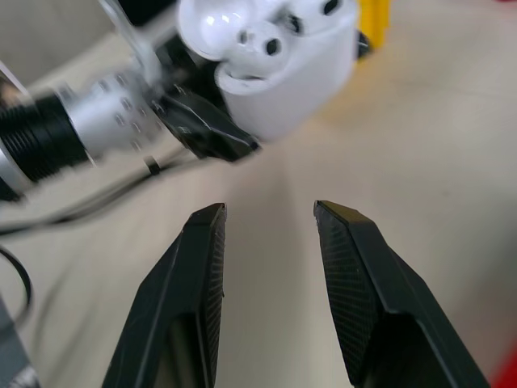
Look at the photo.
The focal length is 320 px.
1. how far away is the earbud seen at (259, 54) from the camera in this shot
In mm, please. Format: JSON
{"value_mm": 95}
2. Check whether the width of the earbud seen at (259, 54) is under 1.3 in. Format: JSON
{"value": true}
